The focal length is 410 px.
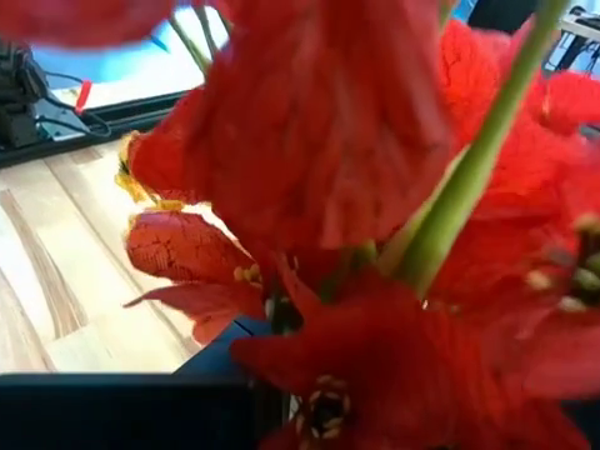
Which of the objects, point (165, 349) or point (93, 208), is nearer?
point (165, 349)

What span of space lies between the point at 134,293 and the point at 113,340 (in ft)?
0.188

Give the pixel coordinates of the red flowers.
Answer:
(383, 188)

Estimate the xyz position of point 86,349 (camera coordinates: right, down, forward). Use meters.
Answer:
(-0.194, 0.114, 0.360)

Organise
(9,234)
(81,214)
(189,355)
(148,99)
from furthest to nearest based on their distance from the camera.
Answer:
1. (148,99)
2. (81,214)
3. (9,234)
4. (189,355)

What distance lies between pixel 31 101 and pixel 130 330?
32.8cm

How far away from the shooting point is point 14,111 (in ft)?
1.600

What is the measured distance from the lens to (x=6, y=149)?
0.512 m

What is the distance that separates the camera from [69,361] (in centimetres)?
34.9

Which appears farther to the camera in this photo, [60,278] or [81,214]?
[81,214]

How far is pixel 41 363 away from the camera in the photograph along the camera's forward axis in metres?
0.342

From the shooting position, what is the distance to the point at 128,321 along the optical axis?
1.279 ft

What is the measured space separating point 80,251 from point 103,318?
95mm

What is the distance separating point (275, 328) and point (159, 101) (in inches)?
27.54

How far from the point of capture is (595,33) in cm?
237.6

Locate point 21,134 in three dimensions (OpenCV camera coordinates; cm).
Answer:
(-36.5, -11.9, 50.9)

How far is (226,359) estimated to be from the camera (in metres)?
0.062

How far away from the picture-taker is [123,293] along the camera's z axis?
41.3 centimetres
